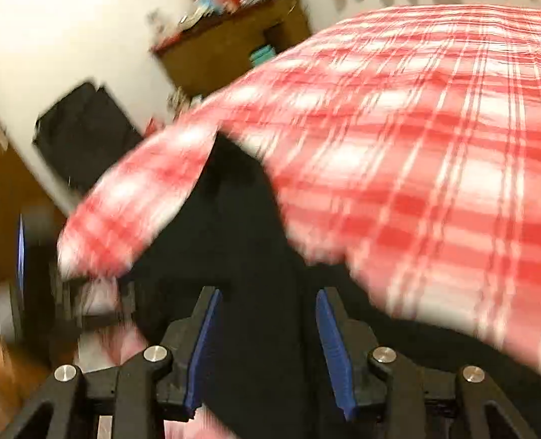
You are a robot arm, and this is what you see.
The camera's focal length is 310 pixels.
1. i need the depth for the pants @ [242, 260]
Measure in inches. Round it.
11 inches
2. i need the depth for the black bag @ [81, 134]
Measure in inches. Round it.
64 inches
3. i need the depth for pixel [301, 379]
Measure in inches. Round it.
8 inches
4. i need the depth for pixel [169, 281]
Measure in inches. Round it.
12 inches
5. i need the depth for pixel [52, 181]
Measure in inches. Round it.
67 inches
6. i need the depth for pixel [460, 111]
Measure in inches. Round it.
13 inches
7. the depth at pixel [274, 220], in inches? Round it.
12 inches
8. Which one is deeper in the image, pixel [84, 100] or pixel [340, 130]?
pixel [84, 100]
